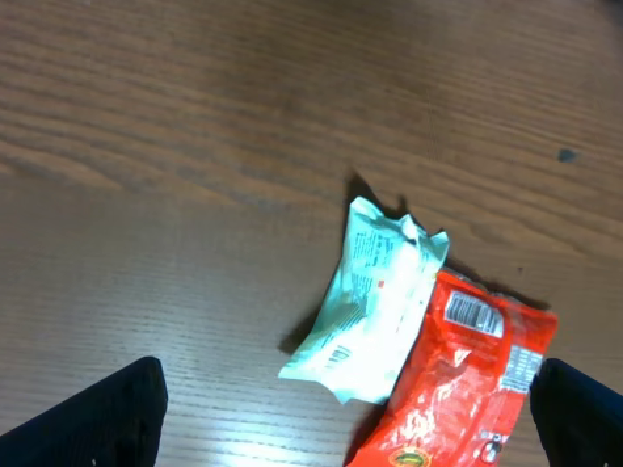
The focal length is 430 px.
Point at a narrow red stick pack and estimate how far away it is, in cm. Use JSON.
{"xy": [487, 335], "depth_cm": 29.3}
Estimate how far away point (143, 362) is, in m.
0.09
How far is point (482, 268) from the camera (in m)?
0.32
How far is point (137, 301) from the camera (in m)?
0.27
